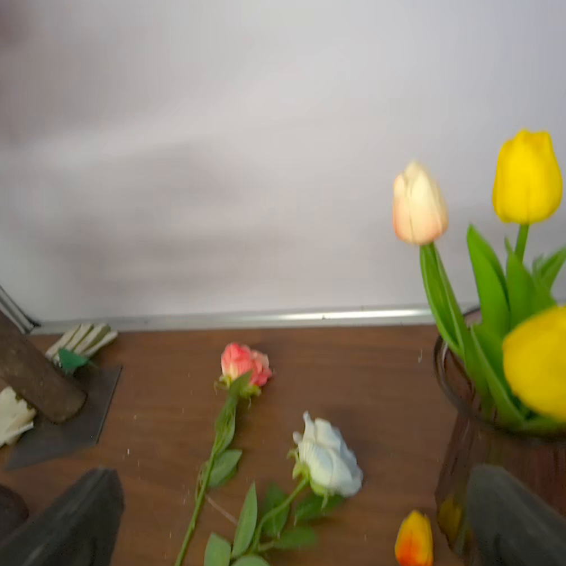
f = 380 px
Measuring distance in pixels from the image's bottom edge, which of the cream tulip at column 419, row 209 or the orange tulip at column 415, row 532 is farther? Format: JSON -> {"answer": "the cream tulip"}
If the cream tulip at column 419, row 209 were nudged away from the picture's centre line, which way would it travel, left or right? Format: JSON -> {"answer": "right"}
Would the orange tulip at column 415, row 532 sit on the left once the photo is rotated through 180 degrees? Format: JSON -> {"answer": "yes"}
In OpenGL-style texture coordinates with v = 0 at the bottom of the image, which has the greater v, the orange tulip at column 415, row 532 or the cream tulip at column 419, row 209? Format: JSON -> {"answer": "the cream tulip"}
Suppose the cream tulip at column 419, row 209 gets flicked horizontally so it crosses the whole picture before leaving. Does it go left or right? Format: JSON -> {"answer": "left"}
